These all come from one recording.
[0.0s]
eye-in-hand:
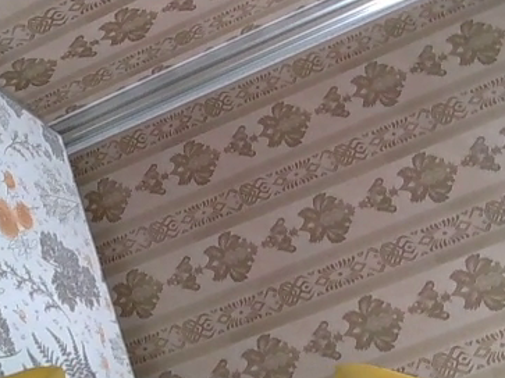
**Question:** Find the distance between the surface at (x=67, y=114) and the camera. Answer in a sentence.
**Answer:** The distance between the lens and the surface at (x=67, y=114) is 751 mm.

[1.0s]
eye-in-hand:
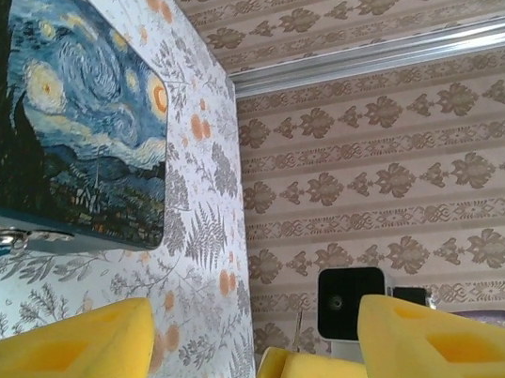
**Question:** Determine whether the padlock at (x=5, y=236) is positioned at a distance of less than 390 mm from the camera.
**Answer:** Yes.

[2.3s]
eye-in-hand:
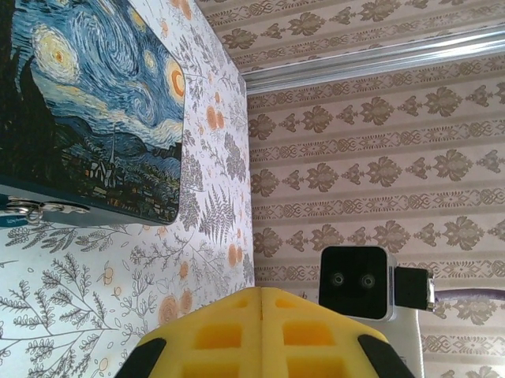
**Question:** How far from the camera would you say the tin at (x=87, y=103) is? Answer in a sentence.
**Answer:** The distance from the camera to the tin at (x=87, y=103) is 147 mm.

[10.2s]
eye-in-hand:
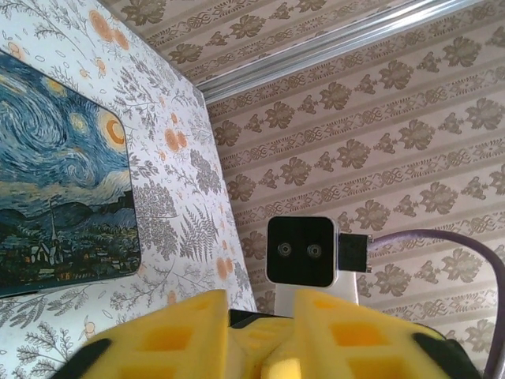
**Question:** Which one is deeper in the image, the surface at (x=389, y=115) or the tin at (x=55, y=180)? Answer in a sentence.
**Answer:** Of the tin at (x=55, y=180) and the surface at (x=389, y=115), the one with the larger depth is the surface at (x=389, y=115).

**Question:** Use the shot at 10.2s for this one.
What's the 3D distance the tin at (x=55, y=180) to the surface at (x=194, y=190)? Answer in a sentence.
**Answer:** The distance separating the tin at (x=55, y=180) and the surface at (x=194, y=190) is roughly 361 mm.

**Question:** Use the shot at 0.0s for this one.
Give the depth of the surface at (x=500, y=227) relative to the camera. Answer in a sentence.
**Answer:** The distance from the camera to the surface at (x=500, y=227) is 689 mm.

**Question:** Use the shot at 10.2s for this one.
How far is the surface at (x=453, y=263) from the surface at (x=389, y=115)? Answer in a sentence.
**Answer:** The real-world distance between the surface at (x=453, y=263) and the surface at (x=389, y=115) is approximately 337 mm.

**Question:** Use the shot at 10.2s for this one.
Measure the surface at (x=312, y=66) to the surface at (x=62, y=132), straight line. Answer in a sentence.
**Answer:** As the crow flies, the surface at (x=312, y=66) to the surface at (x=62, y=132) is 647 mm.

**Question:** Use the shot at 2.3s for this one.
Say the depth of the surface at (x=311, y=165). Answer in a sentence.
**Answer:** The image puts the surface at (x=311, y=165) at a depth of 718 mm.

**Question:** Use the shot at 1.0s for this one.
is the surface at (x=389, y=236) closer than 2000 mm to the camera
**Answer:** Yes.

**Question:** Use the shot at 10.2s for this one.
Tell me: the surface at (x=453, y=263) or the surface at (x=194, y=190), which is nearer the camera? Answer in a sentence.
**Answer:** Of the surface at (x=453, y=263) and the surface at (x=194, y=190), the shallower in depth is the surface at (x=194, y=190).

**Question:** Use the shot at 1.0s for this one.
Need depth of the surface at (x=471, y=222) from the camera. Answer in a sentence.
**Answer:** From where the picture was taken, the surface at (x=471, y=222) is about 656 mm away.

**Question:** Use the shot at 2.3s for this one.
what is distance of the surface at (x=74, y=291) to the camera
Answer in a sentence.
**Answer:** Along the camera's viewing axis, the surface at (x=74, y=291) is 218 mm out.

